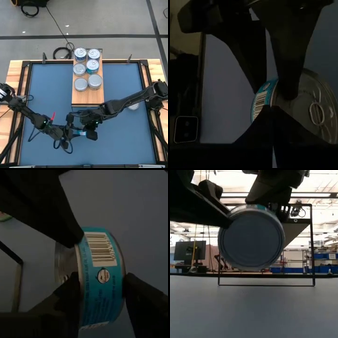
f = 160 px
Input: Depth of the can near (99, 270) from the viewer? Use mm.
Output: 92 mm
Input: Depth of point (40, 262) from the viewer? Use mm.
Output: 275 mm
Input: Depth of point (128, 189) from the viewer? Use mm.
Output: 315 mm
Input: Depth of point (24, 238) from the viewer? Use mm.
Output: 338 mm
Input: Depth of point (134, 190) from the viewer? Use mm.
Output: 306 mm
